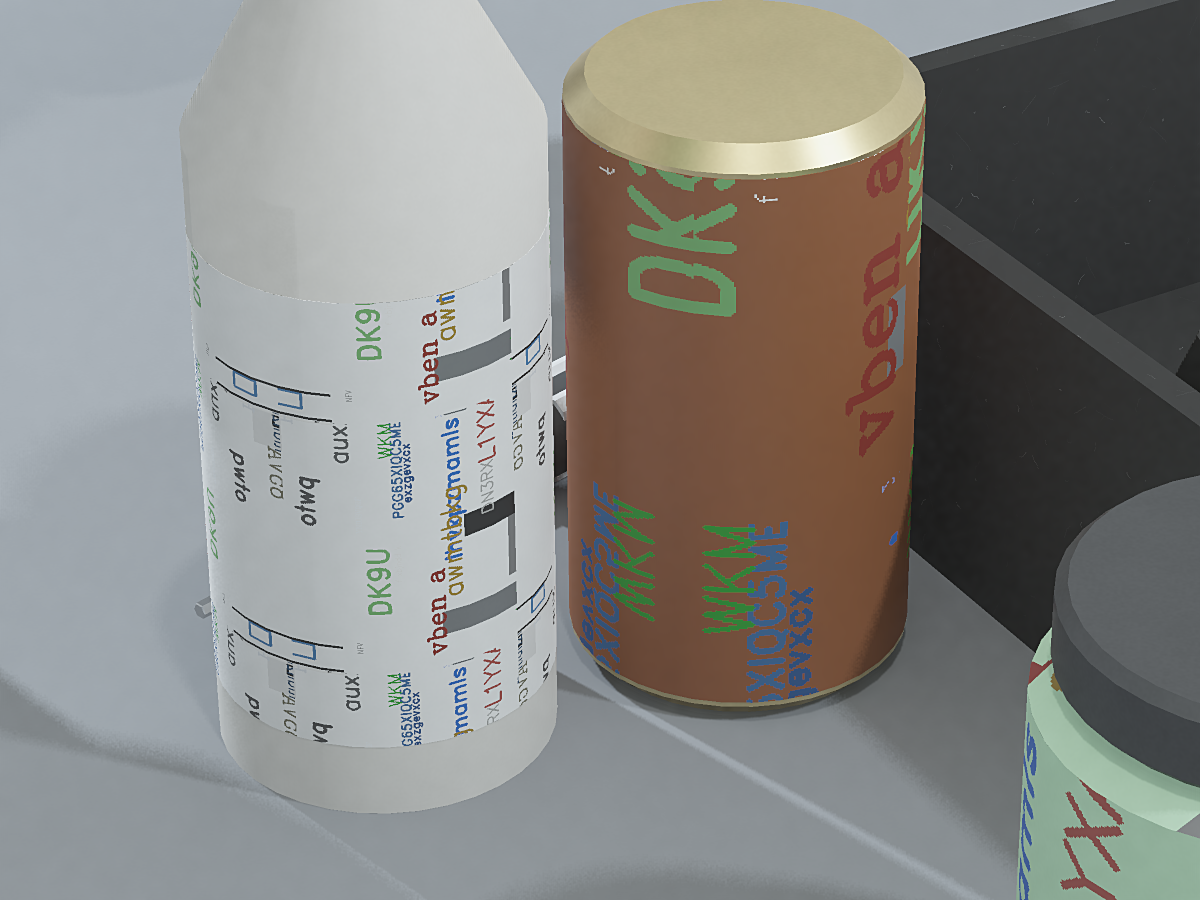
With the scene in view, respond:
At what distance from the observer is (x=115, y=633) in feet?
2.716

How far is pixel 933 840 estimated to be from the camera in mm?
769

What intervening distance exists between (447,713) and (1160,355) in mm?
217

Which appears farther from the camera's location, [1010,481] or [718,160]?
[1010,481]

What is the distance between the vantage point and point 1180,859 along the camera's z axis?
625 mm

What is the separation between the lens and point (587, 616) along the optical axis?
80.9 cm

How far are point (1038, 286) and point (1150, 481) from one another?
47 mm

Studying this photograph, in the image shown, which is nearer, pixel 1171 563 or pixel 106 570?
pixel 1171 563

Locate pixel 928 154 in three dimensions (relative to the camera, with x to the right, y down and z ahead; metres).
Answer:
(0.068, -0.062, 0.878)

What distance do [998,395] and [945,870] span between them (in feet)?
0.321

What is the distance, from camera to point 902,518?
0.800 metres

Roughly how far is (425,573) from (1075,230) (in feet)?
0.719

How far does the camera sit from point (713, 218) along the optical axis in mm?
743

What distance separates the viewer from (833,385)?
0.765 m

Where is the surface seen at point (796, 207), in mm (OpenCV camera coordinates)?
(35, -43, 743)

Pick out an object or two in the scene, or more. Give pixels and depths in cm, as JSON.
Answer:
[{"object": "can", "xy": [741, 349], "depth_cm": 75.7}]

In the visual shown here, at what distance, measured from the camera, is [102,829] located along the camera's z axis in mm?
774

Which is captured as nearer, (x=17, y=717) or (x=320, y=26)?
(x=320, y=26)
